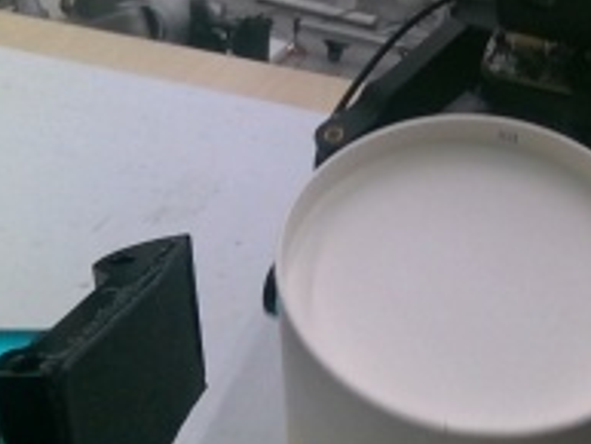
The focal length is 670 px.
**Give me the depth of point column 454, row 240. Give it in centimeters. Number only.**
9.7

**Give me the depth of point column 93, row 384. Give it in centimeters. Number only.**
7.4

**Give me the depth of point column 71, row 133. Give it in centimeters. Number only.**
42.8

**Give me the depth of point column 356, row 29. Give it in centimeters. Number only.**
253.6

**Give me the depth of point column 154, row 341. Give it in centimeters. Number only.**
8.9

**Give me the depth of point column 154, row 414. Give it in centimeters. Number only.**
8.8

